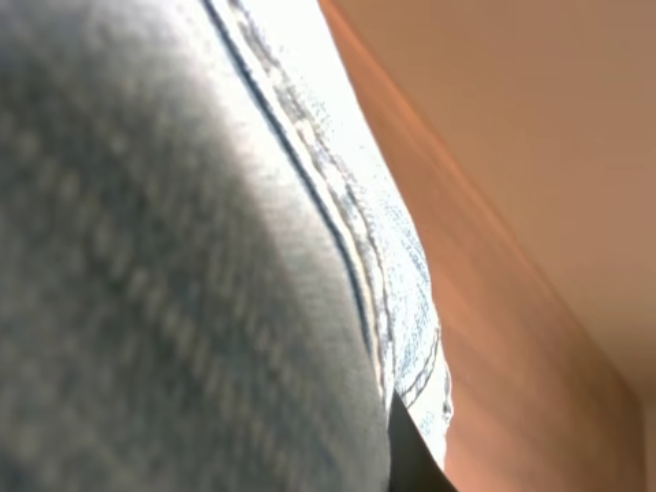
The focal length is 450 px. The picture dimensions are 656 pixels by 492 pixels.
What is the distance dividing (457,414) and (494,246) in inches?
8.36

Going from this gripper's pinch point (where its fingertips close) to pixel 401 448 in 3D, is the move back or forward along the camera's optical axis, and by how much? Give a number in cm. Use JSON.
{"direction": "back", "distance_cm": 3.1}

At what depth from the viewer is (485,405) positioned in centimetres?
46.4

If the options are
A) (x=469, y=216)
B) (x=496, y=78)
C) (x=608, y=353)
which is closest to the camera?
(x=496, y=78)

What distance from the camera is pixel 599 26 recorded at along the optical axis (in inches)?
12.85

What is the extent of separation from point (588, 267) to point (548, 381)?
0.541 feet

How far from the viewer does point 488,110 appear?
0.424 m

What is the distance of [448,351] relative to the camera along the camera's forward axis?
1.407ft

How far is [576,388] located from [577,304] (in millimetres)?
129

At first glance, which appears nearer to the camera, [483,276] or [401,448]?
[401,448]

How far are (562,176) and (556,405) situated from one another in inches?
12.96

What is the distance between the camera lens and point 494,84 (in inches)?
15.64

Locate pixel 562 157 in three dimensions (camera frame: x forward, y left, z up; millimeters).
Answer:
(442, -239, 90)

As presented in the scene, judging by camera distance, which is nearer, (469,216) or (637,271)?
(469,216)

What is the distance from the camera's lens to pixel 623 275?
574 millimetres

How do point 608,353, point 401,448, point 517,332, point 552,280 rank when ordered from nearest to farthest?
point 401,448, point 517,332, point 552,280, point 608,353

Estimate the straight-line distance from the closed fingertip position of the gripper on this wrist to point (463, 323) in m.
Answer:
0.392

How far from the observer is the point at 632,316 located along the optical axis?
0.651m

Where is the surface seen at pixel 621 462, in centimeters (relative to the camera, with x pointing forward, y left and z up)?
(76.2, -52.2, -38.6)

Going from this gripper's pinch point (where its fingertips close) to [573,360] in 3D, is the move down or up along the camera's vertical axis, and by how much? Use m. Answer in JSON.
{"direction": "down", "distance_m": 0.144}

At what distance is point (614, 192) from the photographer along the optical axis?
1.497ft

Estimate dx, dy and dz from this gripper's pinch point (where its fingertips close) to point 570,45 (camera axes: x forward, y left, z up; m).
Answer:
(0.250, -0.192, 0.194)

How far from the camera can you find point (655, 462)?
846mm

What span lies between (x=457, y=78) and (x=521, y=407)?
0.385 m

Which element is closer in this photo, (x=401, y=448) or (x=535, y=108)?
(x=401, y=448)

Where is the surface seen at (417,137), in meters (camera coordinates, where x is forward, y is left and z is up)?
(0.449, -0.091, 0.111)

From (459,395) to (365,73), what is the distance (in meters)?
0.320
